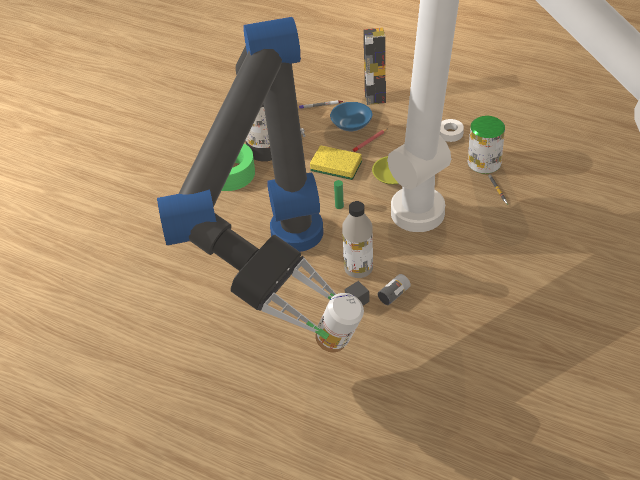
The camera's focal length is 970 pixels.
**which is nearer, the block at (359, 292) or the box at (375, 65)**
The block is nearer the lens.

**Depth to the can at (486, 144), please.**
Looks like 2.07 metres.

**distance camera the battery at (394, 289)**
1.87 metres.

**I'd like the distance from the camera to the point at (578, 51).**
I'd say 2.43 metres.

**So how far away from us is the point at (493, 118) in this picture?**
Estimated at 2.09 metres.

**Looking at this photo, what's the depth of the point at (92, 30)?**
Approximately 2.61 metres.

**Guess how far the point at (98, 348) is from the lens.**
Approximately 1.85 metres.

